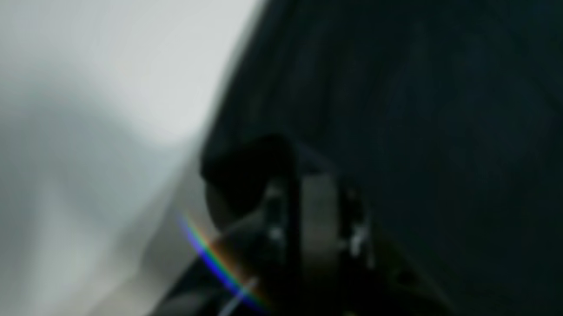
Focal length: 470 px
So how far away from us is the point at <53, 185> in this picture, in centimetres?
21.2 centimetres.
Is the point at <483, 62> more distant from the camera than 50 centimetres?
No.
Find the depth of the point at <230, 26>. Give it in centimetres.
24.4 centimetres.
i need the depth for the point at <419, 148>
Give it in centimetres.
22.4 centimetres.
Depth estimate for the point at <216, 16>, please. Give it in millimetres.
246 millimetres.
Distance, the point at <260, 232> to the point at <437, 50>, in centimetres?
18.5 centimetres.
